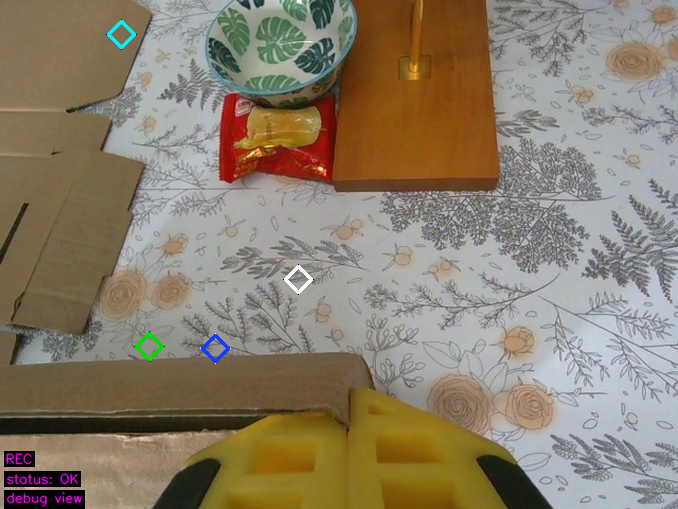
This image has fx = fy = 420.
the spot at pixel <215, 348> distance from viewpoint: 29.2 cm
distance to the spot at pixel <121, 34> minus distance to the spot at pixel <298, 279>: 12.6 cm
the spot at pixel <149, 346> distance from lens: 30.1 cm
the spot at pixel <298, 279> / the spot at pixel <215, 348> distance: 7.6 cm
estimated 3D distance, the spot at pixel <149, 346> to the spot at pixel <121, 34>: 33.5 cm
